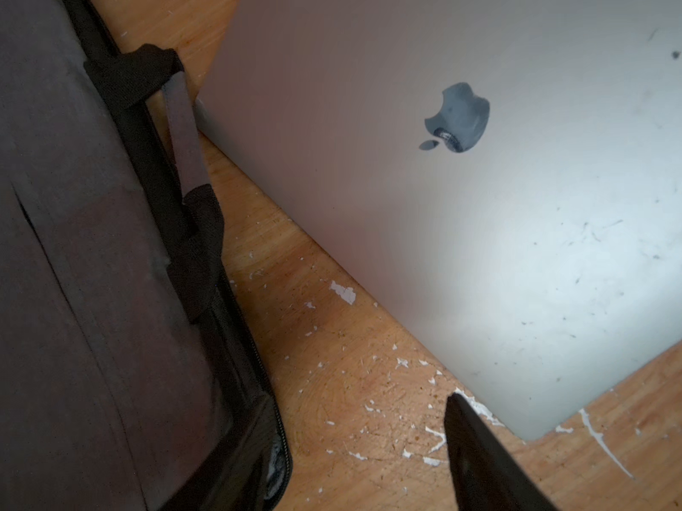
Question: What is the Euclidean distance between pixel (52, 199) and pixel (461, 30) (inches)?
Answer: 9.5 in.

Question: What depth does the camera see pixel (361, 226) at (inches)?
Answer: 7.2 in.

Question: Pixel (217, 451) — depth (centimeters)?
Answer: 7.4 cm.

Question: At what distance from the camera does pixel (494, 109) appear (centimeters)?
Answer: 11.9 cm.

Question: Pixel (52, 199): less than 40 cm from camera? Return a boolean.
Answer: True

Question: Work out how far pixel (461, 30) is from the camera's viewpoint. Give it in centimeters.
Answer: 11.9 cm.

